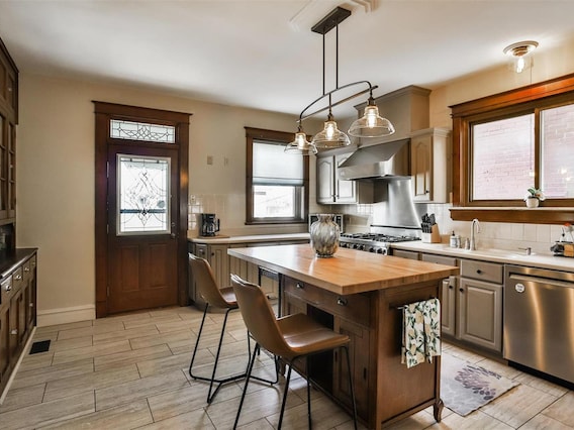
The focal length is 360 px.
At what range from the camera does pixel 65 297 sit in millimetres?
4228

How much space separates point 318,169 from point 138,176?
9.02 feet

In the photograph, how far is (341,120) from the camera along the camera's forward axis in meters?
5.86

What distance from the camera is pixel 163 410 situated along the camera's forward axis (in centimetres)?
241

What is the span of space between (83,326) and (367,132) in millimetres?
3715

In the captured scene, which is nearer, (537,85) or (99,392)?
(99,392)

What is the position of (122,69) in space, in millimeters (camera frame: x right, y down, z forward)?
(-1736, -1547, 3844)

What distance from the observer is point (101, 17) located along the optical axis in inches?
110

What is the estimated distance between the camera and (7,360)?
2.72m

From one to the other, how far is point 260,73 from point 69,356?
333cm

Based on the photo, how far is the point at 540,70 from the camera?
10.6ft

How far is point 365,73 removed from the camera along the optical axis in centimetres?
380

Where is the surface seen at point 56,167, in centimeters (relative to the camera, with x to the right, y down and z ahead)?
(-262, -55, 416)

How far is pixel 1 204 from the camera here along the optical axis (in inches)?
128

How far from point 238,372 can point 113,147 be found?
3.13 m

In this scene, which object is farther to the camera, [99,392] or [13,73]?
[13,73]

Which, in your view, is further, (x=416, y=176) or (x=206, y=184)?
(x=206, y=184)

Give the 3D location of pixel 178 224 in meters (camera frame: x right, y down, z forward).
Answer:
(-1.45, 0.13, 4.82)

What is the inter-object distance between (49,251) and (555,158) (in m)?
5.35

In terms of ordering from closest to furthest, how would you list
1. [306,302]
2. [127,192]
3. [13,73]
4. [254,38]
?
1. [306,302]
2. [254,38]
3. [13,73]
4. [127,192]

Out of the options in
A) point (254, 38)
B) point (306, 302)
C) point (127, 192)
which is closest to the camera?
point (306, 302)

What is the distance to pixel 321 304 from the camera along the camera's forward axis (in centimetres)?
234

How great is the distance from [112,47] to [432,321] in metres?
3.50
